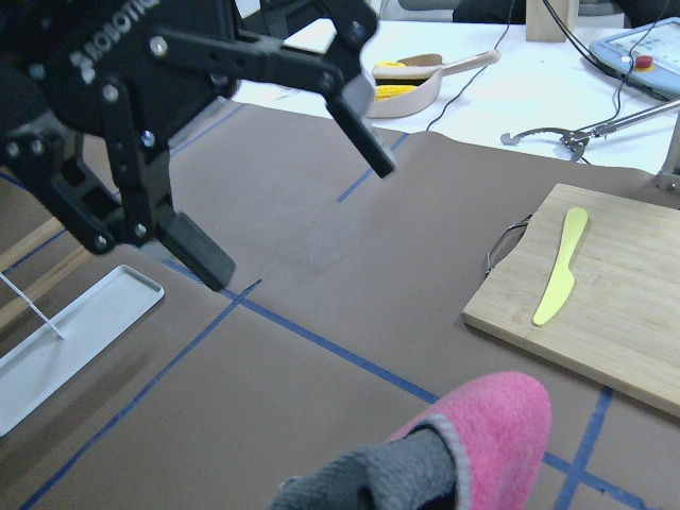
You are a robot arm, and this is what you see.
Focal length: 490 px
Q1. The surface at (498, 97) — depth?
A1. 1034 millimeters

Q2. Would you say the surface at (108, 356) or the surface at (84, 451) is farther from the camera?
A2. the surface at (108, 356)

Q3. which is deeper the surface at (549, 289) or the surface at (70, 97)
A3. the surface at (549, 289)

